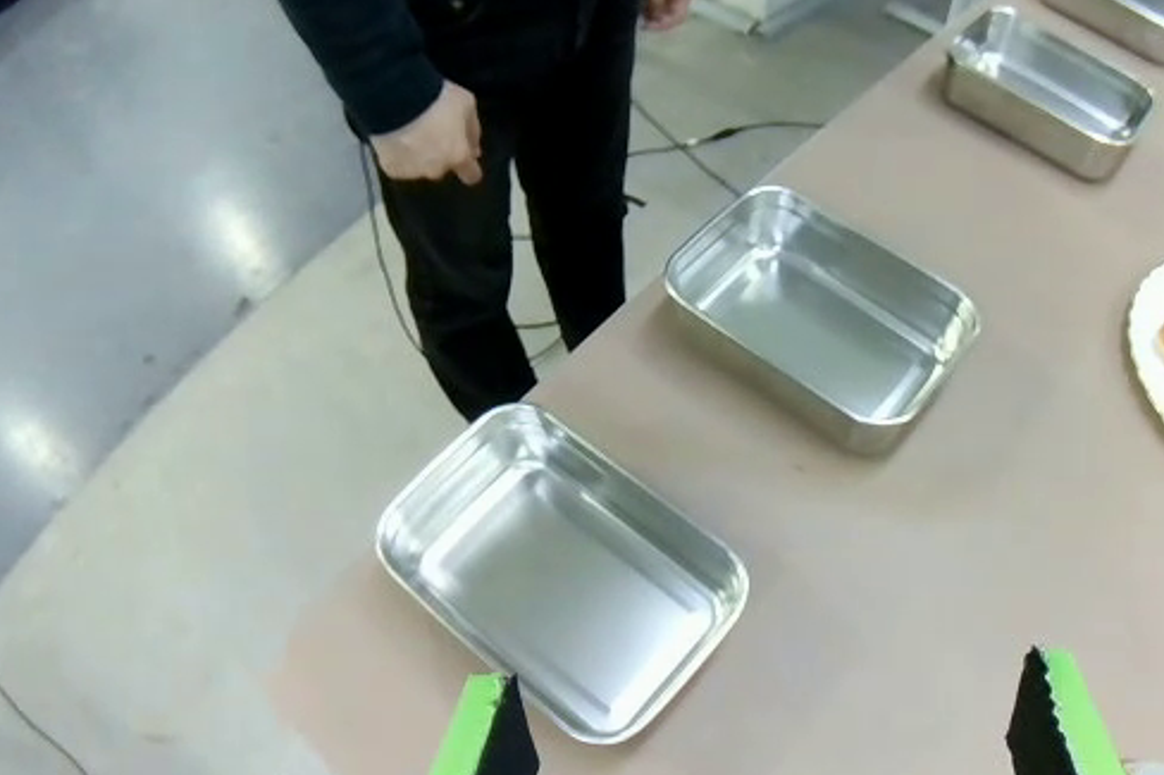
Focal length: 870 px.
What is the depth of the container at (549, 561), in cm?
48.6
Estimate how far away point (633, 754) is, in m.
0.451
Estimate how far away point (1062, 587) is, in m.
0.503
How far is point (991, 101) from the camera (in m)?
0.677
